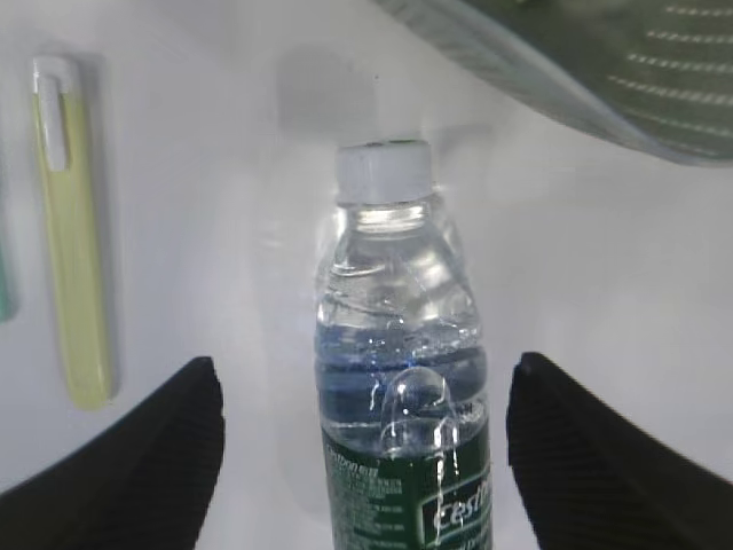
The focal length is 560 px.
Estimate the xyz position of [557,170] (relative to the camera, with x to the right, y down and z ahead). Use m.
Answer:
(0.074, -0.033, 0.223)

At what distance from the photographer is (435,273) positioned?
191 mm

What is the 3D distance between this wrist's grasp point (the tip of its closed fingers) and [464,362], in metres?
0.074

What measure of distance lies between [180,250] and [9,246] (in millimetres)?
58

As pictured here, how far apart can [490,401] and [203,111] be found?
16.5 cm

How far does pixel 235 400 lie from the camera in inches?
8.97

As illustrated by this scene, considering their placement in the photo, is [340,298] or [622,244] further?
[622,244]

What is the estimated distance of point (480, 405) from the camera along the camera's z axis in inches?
7.54

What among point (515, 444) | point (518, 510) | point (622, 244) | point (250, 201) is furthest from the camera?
point (518, 510)

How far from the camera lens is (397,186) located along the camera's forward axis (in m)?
0.173

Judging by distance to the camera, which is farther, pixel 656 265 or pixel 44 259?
pixel 656 265

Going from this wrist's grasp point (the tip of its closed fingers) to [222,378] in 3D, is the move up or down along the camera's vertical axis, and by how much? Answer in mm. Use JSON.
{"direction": "down", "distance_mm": 24}

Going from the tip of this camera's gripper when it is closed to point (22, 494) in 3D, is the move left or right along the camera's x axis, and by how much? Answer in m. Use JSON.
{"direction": "left", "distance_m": 0.042}

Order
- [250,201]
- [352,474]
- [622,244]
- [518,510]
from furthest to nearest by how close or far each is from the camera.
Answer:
[518,510] > [622,244] > [250,201] > [352,474]

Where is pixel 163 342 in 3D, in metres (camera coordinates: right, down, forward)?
(-0.079, 0.034, 0.218)

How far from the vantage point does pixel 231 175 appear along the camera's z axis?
207 millimetres

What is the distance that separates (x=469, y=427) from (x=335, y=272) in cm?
7.2

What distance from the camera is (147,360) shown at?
0.718 feet

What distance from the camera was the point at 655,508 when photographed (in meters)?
0.067

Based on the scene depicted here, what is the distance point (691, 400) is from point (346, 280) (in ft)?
0.572

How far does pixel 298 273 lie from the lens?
0.717 feet

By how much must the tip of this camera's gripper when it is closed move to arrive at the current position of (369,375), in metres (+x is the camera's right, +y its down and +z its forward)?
(0.001, 0.014, 0.061)

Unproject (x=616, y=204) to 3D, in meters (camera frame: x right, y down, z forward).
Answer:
(0.100, -0.020, 0.229)

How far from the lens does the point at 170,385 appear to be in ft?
0.335

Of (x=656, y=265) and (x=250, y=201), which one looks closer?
(x=250, y=201)

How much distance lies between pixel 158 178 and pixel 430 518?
0.149 metres

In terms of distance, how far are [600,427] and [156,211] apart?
0.169 metres
